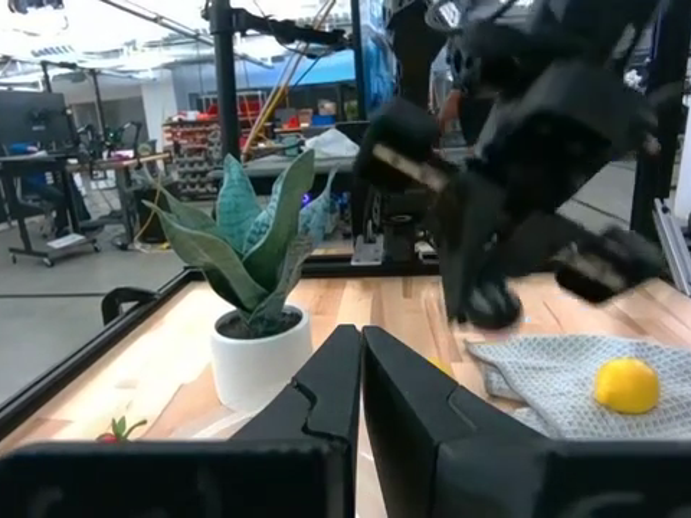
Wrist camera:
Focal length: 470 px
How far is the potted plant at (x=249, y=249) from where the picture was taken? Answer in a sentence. The potted plant at (x=249, y=249) sits about 395 mm away.
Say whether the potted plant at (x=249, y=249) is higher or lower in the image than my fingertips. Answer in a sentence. The potted plant at (x=249, y=249) is higher in the image.
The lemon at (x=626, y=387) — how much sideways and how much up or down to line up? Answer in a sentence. Correction is 227 mm right and 154 mm down.
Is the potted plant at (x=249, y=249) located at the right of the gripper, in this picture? Nope.
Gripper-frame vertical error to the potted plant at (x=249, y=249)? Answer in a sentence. In the gripper's frame, the vertical correction needed to align with the potted plant at (x=249, y=249) is 68 mm down.
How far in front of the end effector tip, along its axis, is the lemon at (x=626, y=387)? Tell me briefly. 204 mm in the pointing direction.
